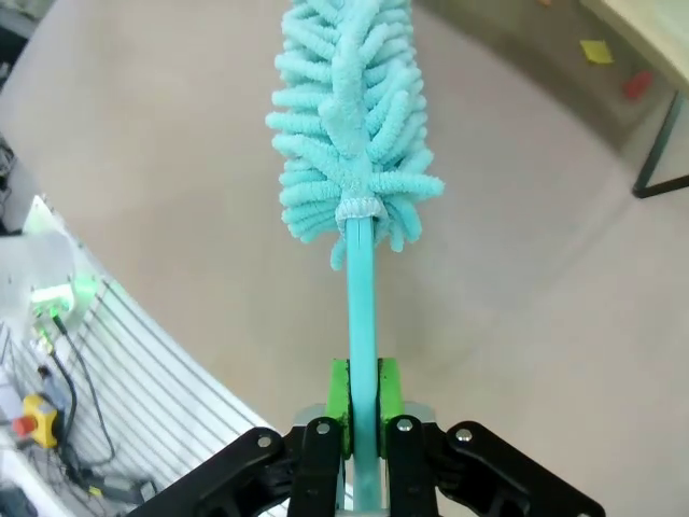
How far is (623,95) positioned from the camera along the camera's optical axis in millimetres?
287

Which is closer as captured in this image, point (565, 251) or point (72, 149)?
point (565, 251)

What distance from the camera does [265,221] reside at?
346mm

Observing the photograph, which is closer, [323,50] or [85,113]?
[323,50]

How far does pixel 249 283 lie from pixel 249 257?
0.94 inches

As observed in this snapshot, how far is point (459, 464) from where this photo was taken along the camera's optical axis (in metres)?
0.091

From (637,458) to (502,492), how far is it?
1.267 feet

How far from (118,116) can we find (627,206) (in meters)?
0.538

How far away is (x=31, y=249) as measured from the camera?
466 millimetres

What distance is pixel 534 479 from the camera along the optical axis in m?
0.076

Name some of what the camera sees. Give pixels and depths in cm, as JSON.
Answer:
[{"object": "red button", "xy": [22, 427], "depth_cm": 48.5}]

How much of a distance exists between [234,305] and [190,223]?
91 mm

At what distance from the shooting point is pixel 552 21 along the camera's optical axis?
0.966 feet

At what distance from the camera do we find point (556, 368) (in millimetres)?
310

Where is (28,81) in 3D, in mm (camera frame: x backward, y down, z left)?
(-396, -278, 471)

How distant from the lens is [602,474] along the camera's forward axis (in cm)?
30.2

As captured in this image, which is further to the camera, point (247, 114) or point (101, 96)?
point (101, 96)

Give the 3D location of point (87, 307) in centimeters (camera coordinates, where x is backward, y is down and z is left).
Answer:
(-53.7, 6.7, 41.2)
